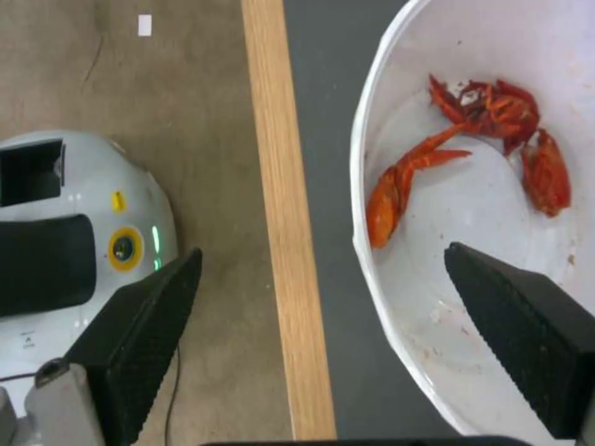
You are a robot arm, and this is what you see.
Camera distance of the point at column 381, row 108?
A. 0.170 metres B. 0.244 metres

B.

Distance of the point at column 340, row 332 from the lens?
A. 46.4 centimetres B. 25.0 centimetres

B.

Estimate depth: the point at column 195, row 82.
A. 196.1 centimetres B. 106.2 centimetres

B.

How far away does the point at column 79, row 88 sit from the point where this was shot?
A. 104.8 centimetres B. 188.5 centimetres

A.

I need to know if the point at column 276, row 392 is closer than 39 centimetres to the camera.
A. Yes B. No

B.

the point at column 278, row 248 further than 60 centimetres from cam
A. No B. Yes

A.

